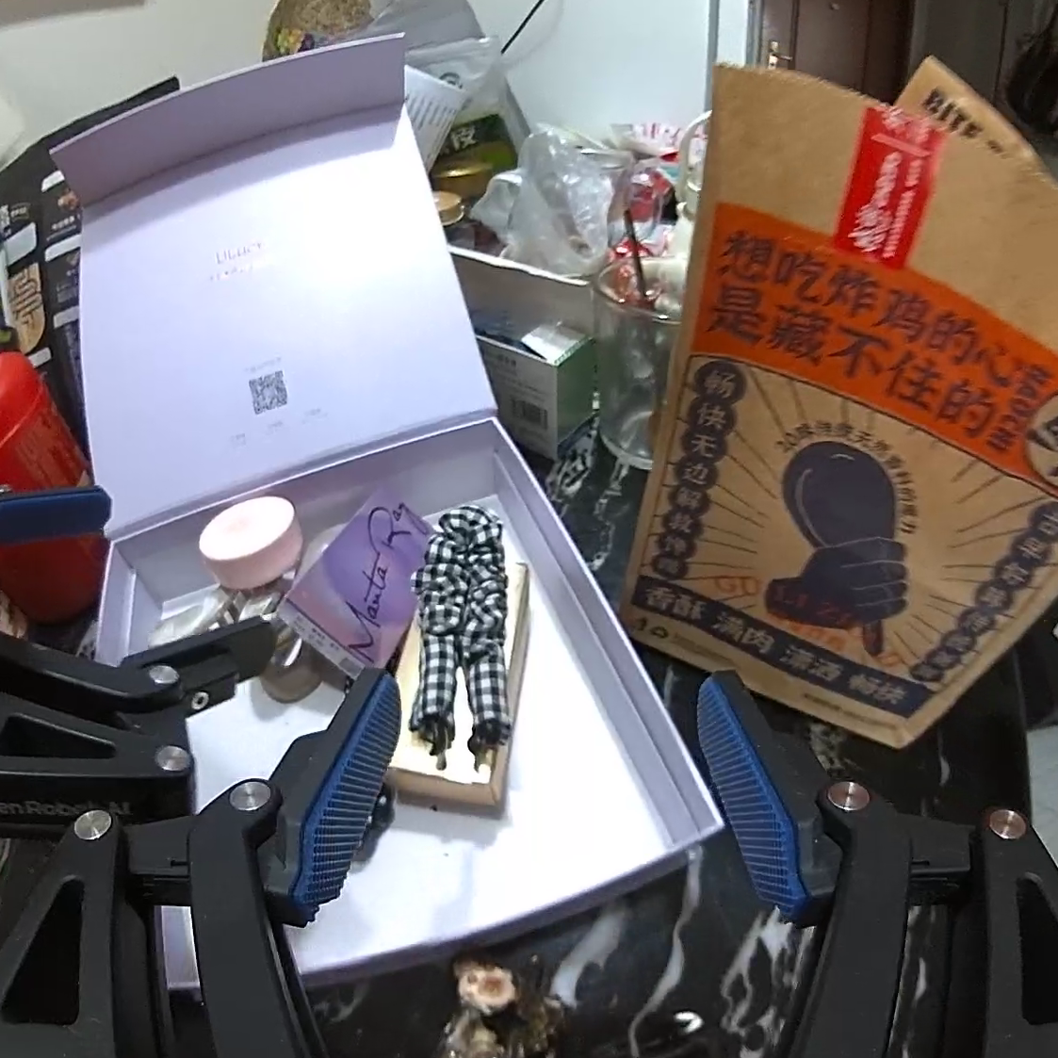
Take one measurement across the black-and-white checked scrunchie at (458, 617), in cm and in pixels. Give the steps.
Real size ~ 3.2 cm
Edge pixels: (419, 636), (507, 636)
Size in the image = 507 - 419 = 88 px
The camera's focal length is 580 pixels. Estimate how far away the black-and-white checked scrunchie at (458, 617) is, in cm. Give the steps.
Distance from the camera = focal length * real size / size in the image = 580 * 3.2 / 88 = 21.1 cm
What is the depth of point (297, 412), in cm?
26.9
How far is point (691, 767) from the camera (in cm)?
17.3
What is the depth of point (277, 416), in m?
0.266
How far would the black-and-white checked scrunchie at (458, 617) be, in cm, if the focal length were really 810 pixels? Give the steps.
Distance from the camera = focal length * real size / size in the image = 810 * 3.2 / 88 = 29.5 cm
